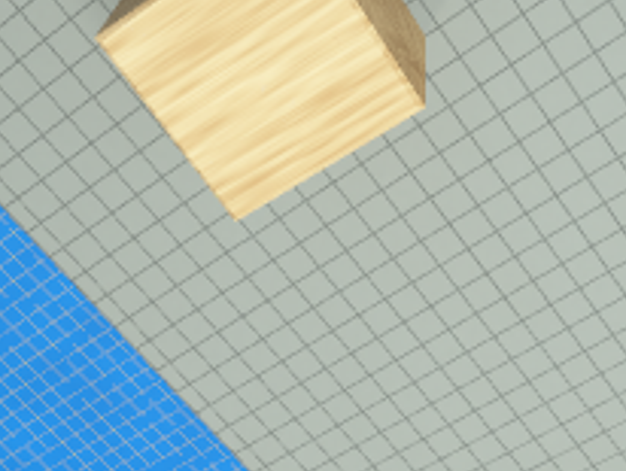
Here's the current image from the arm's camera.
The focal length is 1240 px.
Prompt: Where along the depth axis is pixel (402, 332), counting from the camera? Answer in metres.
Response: 0.33 metres from the camera.

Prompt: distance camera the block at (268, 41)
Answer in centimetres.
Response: The depth is 25 centimetres.

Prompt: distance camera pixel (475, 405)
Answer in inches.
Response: Pixel (475, 405) sits about 13 inches away.

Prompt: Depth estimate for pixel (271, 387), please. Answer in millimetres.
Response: 340 millimetres or so.

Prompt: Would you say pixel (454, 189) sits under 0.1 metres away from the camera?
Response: nope

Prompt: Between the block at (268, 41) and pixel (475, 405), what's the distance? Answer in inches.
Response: Just about 5 inches.

